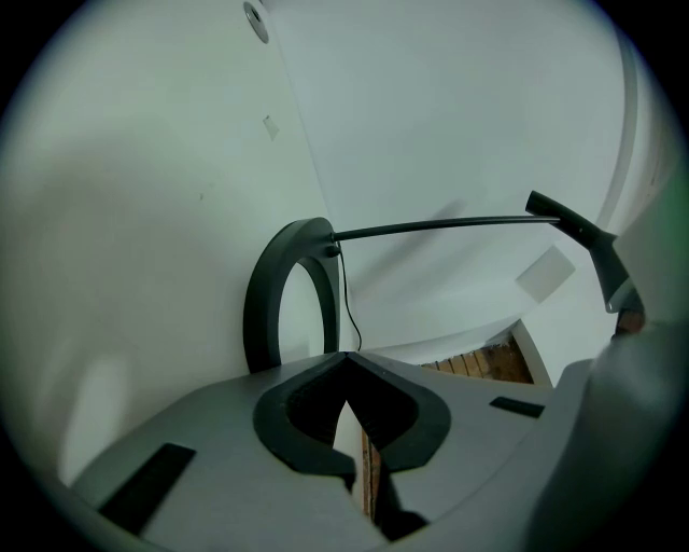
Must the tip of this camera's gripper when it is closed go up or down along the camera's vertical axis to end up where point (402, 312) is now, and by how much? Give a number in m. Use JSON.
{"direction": "down", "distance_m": 0.068}

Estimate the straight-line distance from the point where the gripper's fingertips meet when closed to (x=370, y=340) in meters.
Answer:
0.374

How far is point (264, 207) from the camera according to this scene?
110 mm

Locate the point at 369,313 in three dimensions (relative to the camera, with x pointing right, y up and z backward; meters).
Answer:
(0.086, -0.127, -0.510)

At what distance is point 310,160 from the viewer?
242 mm

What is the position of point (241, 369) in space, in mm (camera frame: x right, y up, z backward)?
(-53, -50, -70)

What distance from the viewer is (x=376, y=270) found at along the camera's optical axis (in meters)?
0.419

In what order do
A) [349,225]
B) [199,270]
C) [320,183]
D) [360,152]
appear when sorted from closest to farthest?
[199,270], [360,152], [320,183], [349,225]

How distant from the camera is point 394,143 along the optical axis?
23.0 cm

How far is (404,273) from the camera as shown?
1.405 ft

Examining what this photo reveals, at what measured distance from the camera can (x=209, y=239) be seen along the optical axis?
0.208 feet

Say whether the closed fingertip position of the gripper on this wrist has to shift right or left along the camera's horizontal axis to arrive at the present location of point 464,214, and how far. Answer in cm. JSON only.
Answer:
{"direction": "right", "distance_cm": 27.0}

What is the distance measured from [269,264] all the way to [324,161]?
25.1cm

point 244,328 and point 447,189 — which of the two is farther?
point 447,189

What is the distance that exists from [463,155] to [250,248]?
38.2 centimetres

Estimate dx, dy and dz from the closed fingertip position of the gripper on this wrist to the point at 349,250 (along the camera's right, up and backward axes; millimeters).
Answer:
(7, 108, -270)

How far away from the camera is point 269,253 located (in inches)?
4.01

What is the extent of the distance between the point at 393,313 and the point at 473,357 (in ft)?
1.288

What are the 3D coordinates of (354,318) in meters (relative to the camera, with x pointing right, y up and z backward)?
(0.036, -0.139, -0.490)

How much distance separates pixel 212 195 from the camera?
65 mm

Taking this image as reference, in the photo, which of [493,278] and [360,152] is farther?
[493,278]

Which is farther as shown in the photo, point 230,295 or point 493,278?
point 493,278

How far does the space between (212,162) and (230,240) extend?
0.045 metres

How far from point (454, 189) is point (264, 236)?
364 millimetres

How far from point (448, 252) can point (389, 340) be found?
29.1 cm

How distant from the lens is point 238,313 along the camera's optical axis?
7.7 cm

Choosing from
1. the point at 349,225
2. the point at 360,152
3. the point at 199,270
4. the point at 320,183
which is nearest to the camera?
the point at 199,270
